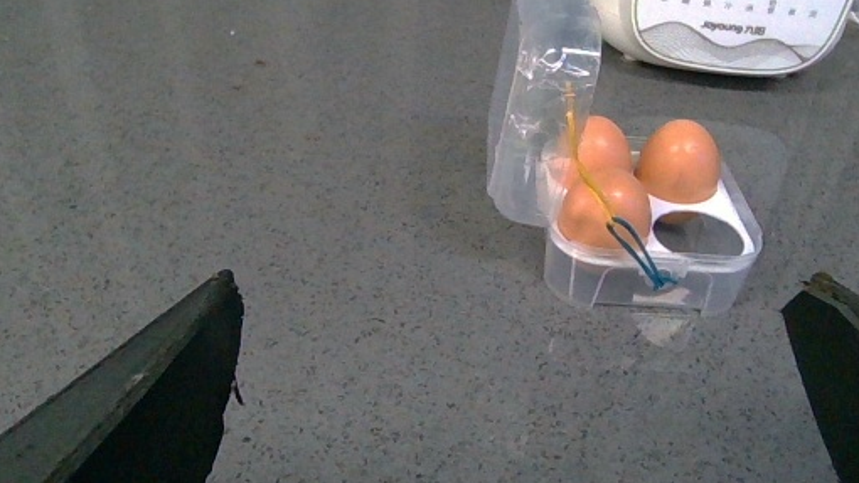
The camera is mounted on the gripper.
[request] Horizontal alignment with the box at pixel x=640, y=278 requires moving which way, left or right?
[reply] right
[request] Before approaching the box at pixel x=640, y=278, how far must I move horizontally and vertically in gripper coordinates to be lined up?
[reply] right by 7.6 cm, then down by 13.1 cm
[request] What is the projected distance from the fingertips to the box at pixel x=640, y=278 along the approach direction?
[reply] 15.9 cm
